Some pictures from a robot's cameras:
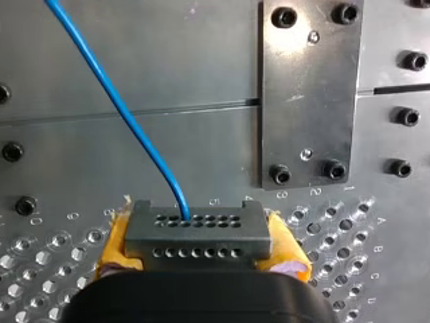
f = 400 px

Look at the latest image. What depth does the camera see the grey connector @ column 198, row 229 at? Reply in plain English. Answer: About 11.6 cm from the camera.
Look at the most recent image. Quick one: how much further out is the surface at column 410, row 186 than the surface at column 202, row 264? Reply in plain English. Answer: Around 13.8 cm deeper.
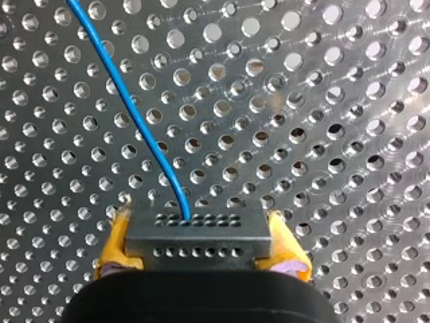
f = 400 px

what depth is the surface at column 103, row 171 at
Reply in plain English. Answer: I'd say 25.2 cm.
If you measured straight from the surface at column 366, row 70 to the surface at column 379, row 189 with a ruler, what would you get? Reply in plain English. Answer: About 6.8 cm.
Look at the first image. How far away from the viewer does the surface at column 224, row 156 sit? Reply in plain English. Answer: I'd estimate 22.5 cm.
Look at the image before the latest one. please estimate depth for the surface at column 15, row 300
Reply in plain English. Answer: The camera is 23.4 cm from the surface at column 15, row 300.
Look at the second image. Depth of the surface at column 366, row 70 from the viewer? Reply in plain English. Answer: The surface at column 366, row 70 sits about 21.5 cm away.
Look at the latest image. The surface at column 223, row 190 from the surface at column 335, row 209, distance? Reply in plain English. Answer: It's about 6.7 cm.
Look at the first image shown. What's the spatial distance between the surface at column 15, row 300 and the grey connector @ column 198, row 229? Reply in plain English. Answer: 17.6 cm
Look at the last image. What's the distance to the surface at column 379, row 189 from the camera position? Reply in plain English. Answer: Looks like 23.8 cm.
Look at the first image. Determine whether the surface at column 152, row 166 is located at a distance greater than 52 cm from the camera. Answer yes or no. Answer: No.
